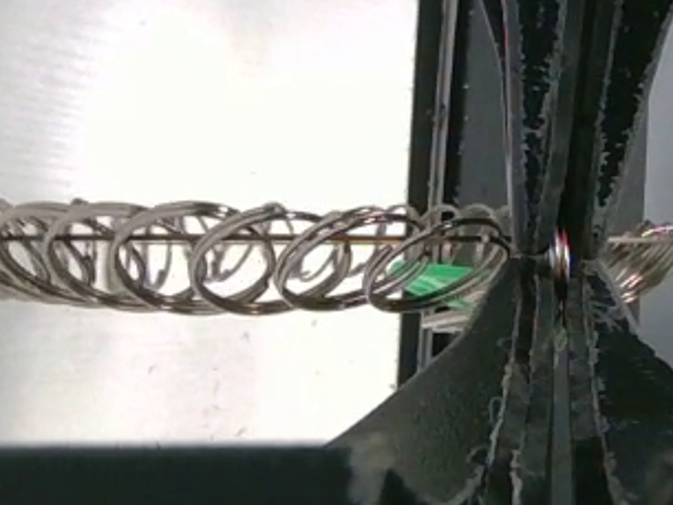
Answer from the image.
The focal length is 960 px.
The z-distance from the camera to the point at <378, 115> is 40.8 centimetres.
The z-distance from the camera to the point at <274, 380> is 38.4 centimetres.
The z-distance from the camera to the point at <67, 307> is 34.5 centimetres.
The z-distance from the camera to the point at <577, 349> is 10.2 centimetres.
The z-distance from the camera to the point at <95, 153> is 34.9 centimetres.
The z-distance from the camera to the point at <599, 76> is 11.0 centimetres.
